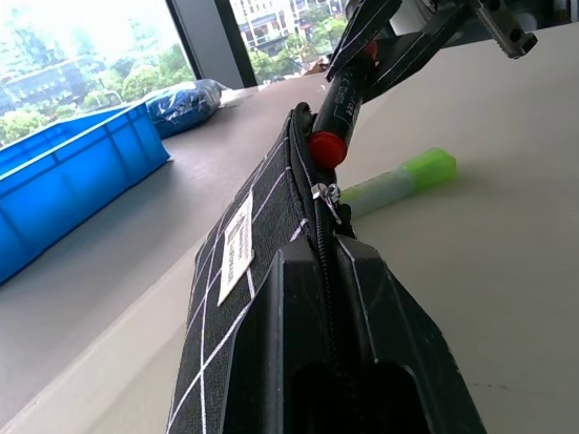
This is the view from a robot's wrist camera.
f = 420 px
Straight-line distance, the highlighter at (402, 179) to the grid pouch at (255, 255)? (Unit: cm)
16.6 cm
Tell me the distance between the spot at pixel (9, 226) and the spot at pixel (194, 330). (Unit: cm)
32.6 cm
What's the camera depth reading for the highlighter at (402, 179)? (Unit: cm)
28.1 cm
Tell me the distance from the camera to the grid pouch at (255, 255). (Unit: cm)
14.5 cm
